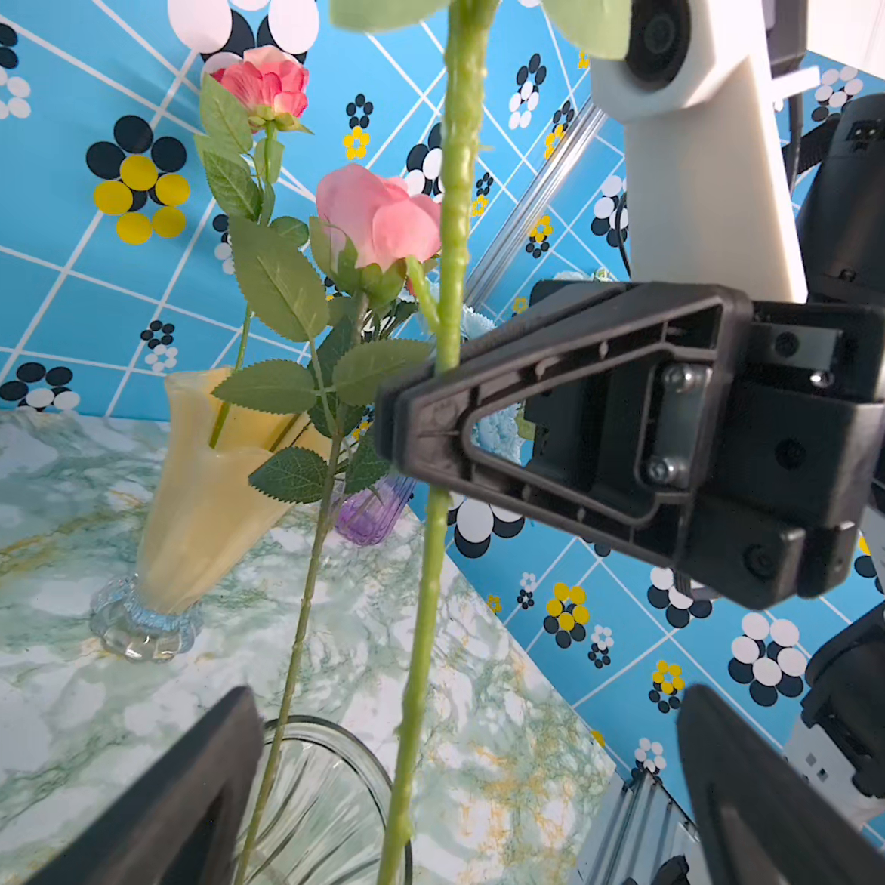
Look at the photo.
**Question:** Need the left-right offset of the vase @ (211,514) wrt the fingertips. (in inches) A rough figure will do.
**Answer:** left by 7 inches

**Question:** How far in front of the end effector tip, along its axis, is the vase @ (211,514)? (in inches) A rough figure will do.
**Answer:** 10 inches

